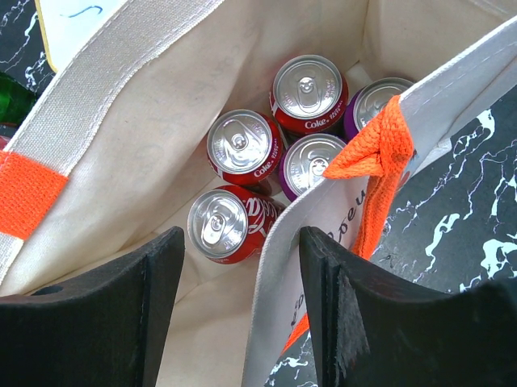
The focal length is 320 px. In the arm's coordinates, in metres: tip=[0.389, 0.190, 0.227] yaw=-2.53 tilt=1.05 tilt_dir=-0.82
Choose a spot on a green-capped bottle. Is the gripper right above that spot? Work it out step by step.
Green-capped bottle: pixel (18, 100)
Spot straight below the gripper: (289, 240)
Offset right in the image ≈ -0.353 m
Offset up in the image ≈ 0.185 m
Image right, in the arm's axes = (cos(yaw), sin(yaw)) = (cos(-2.53), sin(-2.53)) = (-0.819, -0.574)
Image up, in the arm's axes = (-sin(yaw), cos(yaw)) = (0.574, -0.819)
Move = offset right × image right + offset up × image up = -0.353 × (-0.819, -0.574) + 0.185 × (0.574, -0.819) = (0.395, 0.051) m
Target = tip + move = (0.389, 0.190) + (0.395, 0.051) = (0.784, 0.241) m
Distance to move = √(0.395² + 0.051²) = 0.398 m
Lined up (within 0.02 m)? 0.398 ≥ 0.02, so no
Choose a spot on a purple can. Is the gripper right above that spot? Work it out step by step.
Purple can: pixel (308, 157)
Spot straight below the gripper: (289, 240)
Offset right in the image ≈ 0.028 m
Offset up in the image ≈ 0.061 m
Image right, in the arm's axes = (cos(yaw), sin(yaw)) = (cos(-2.53), sin(-2.53)) = (-0.819, -0.574)
Image up, in the arm's axes = (-sin(yaw), cos(yaw)) = (0.574, -0.819)
Move = offset right × image right + offset up × image up = 0.028 × (-0.819, -0.574) + 0.061 × (0.574, -0.819) = (0.012, -0.066) m
Target = tip + move = (0.389, 0.190) + (0.012, -0.066) = (0.401, 0.124) m
Distance to move = √(0.012² + (-0.066)²) = 0.067 m
Lined up (within 0.02 m)? 0.067 ≥ 0.02, so no
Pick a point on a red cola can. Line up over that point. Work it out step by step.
Red cola can: pixel (230, 221)
Spot straight below the gripper: (289, 240)
Offset right in the image ≈ -0.032 m
Offset up in the image ≈ 0.013 m
Image right, in the arm's axes = (cos(yaw), sin(yaw)) = (cos(-2.53), sin(-2.53)) = (-0.819, -0.574)
Image up, in the arm's axes = (-sin(yaw), cos(yaw)) = (0.574, -0.819)
Move = offset right × image right + offset up × image up = -0.032 × (-0.819, -0.574) + 0.013 × (0.574, -0.819) = (0.034, 0.008) m
Target = tip + move = (0.389, 0.190) + (0.034, 0.008) = (0.423, 0.198) m
Distance to move = √(0.034² + 0.008²) = 0.035 m
Already lined up (within 0.02 m)? 0.035 ≥ 0.02, so no
